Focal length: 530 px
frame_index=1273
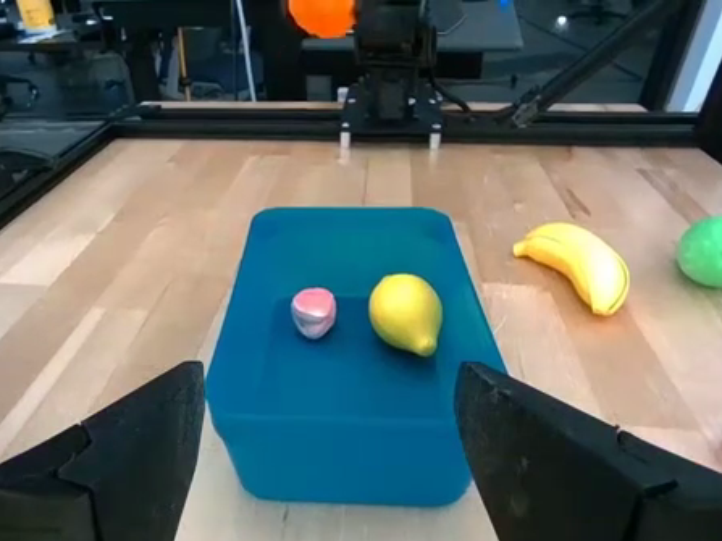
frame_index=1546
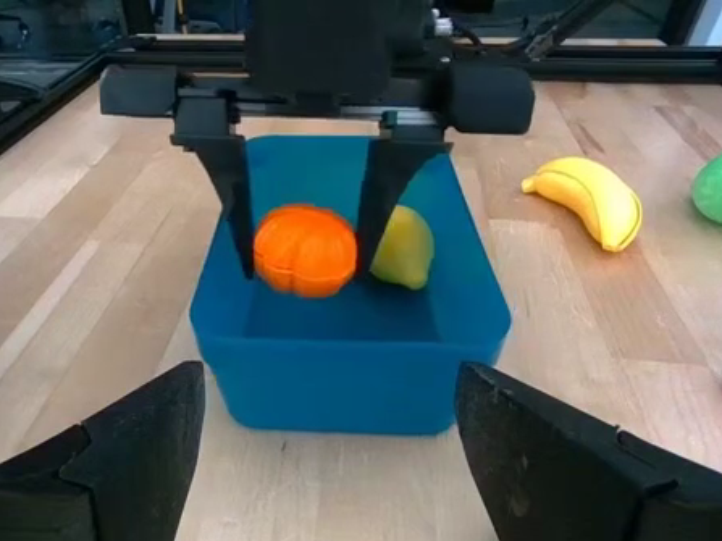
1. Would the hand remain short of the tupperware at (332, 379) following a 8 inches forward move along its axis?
No.
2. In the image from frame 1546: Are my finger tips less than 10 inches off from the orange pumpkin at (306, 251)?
Yes.
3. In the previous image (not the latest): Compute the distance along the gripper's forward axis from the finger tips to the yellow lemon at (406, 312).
Depth-wise, along the approach, the yellow lemon at (406, 312) lies in front of the fingers by 7.3 inches.
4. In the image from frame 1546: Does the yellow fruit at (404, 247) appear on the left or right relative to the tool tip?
To reach the yellow fruit at (404, 247), the hand has to go right.
